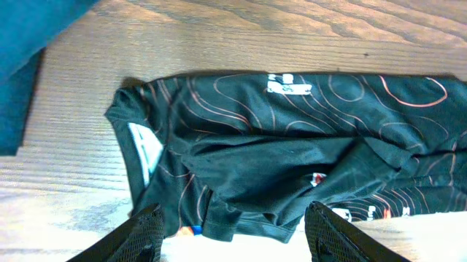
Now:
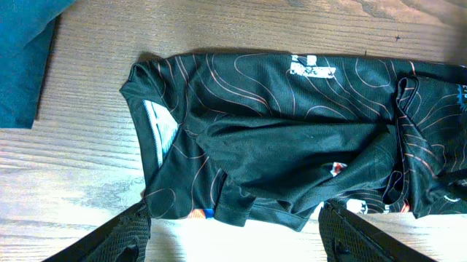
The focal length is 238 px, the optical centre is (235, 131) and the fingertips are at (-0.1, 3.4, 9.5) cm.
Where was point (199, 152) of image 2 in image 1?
[184, 170]
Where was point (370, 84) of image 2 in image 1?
[344, 99]
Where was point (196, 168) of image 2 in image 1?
[182, 186]
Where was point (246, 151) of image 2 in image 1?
[229, 168]
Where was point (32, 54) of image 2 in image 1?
[16, 84]
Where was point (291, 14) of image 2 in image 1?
[266, 37]
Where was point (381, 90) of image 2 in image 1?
[355, 104]
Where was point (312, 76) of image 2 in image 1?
[289, 94]
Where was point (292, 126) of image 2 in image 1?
[272, 143]
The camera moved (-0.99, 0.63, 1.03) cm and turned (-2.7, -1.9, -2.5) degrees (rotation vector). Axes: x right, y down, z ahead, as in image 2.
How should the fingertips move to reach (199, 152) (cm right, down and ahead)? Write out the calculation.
In image 1: (184, 170)
Lens distortion: small
Without the rotation = (184, 170) rotated by (2.7, 1.9, 2.5) degrees = (191, 156)
Disparity in x = 191 - 199 = -8 px, too small to triangulate
Estimated depth: about 25.4 cm
Right of the camera = (x - centre x) * depth / focal length = (199 - 235) * 25.4 / 238 = -3.8 cm
Down from the camera = (y - centre y) * depth / focal length = (152 - 131) * 25.4 / 238 = 2.2 cm
From the fingertips = (right, down, depth) - fingertips = (-3.8, 2.2, 25.4) - (-0.1, 3.4, 9.5) = (-3.7, -1.2, 15.9) cm
Would the fingertips close on that exact spot? no
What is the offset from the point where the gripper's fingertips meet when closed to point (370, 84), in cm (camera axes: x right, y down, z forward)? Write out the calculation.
In image 1: (344, 99)
Lens distortion: small
Without the rotation = (344, 99) rotated by (2.7, 1.9, 2.5) degrees = (356, 92)
Disparity in x = 356 - 370 = -14 px
Pixels from centre = 356 - 235 = 121 px
Depth = (focal length * move right - pixels from centre * move ahead) / disparity = (238 * (-0.99) - 121 * 1.03) / (-14) = (-235.62 - 124.63) / (-14) = -360.25 / (-14) = 25.7 cm
Right of the camera = (x - centre x) * depth / focal length = (370 - 235) * 25.7 / 238 = 14.6 cm
Down from the camera = (y - centre y) * depth / focal length = (84 - 131) * 25.7 / 238 = -5.1 cm
From the fingertips = (right, down, depth) - fingertips = (14.6, -5.1, 25.7) - (-0.1, 3.4, 9.5) = (14.7, -8.5, 16.2) cm
Would the fingertips close on that exact spot? no
